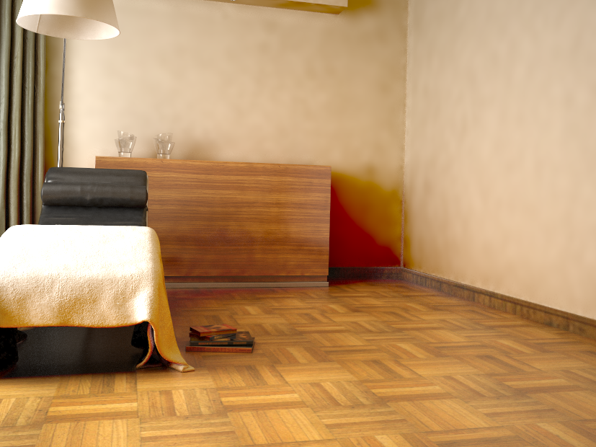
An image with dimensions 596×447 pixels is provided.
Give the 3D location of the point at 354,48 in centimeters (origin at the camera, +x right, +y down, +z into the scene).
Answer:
(47, -145, 518)

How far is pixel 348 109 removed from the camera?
519 centimetres

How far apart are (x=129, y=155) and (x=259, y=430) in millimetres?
3032

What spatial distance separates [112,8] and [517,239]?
2.59 m

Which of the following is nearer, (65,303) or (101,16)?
(65,303)

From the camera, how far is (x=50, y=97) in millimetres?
4602

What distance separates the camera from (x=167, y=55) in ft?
15.7

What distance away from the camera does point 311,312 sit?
3.69 m

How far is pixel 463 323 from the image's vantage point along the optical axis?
3.50m

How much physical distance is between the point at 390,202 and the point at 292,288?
4.14 ft

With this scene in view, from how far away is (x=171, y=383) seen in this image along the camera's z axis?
7.40ft

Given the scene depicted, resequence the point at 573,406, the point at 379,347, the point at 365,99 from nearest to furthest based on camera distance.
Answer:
1. the point at 573,406
2. the point at 379,347
3. the point at 365,99

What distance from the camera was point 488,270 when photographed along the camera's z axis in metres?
4.11

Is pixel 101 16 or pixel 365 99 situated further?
pixel 365 99

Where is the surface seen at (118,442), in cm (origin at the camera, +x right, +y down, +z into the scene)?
(-47, 58, 173)

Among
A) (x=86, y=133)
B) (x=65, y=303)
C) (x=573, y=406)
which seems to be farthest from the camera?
(x=86, y=133)

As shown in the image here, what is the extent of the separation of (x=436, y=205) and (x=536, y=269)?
1274 mm

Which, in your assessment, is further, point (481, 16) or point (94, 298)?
point (481, 16)

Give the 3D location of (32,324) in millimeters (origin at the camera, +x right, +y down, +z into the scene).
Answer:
(-922, 347, 2244)

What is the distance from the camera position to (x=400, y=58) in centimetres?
529

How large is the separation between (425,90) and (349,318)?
2.24m

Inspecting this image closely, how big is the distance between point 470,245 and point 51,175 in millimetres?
2701

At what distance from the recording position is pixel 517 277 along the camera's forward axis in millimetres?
3793
